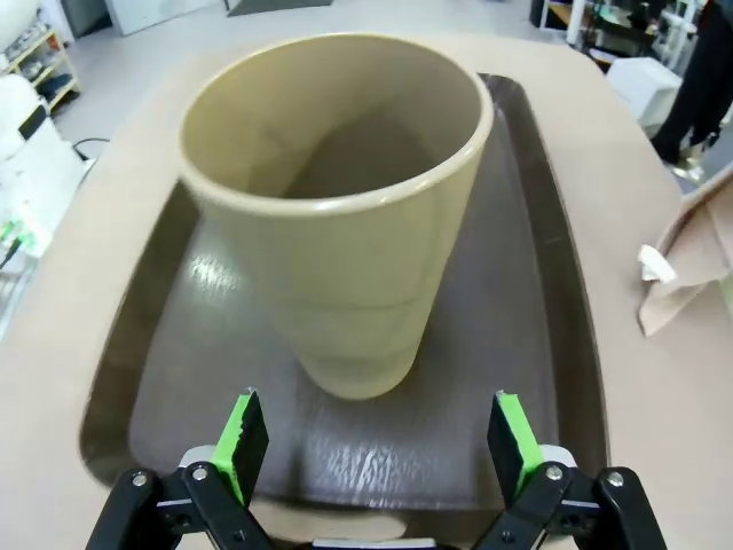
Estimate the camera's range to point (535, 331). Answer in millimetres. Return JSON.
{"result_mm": 231}

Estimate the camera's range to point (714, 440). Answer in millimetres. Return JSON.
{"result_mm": 181}

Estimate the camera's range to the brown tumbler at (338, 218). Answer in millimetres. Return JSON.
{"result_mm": 82}

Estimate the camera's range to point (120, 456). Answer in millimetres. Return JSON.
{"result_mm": 195}

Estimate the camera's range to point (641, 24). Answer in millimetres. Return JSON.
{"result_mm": 1702}

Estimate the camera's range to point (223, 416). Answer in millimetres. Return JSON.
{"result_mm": 214}

